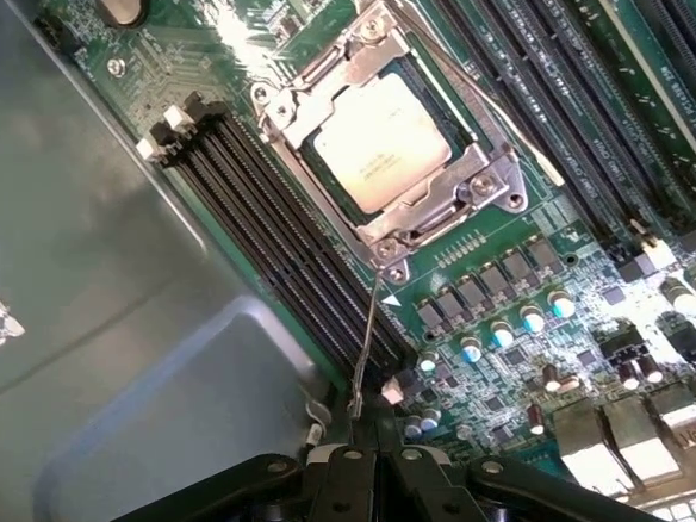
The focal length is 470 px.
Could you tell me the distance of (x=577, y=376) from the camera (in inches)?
7.96

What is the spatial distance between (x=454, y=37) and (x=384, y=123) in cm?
3.8

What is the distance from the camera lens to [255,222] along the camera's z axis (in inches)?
8.32

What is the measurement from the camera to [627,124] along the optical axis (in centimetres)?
16.3

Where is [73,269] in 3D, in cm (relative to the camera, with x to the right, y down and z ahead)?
(-9.5, 0.3, 15.8)

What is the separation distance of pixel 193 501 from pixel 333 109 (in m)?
0.145

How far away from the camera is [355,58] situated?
175mm

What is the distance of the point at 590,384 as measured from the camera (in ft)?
0.662

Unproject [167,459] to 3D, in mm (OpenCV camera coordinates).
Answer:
(-58, 63, 146)

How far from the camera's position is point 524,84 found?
16.7 cm

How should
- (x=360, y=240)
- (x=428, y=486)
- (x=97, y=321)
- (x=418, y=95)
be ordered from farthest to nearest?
(x=360, y=240) → (x=418, y=95) → (x=97, y=321) → (x=428, y=486)

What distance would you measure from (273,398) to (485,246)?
112 mm

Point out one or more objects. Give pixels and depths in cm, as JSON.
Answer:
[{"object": "thin metal socket lever", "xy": [367, 335], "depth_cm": 21.4}, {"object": "cpu", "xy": [381, 143], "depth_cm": 18.2}]

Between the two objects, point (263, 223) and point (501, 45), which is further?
point (263, 223)

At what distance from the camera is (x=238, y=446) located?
0.571ft

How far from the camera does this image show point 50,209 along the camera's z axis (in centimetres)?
16.5

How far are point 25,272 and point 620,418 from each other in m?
0.226

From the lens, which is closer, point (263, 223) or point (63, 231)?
point (63, 231)
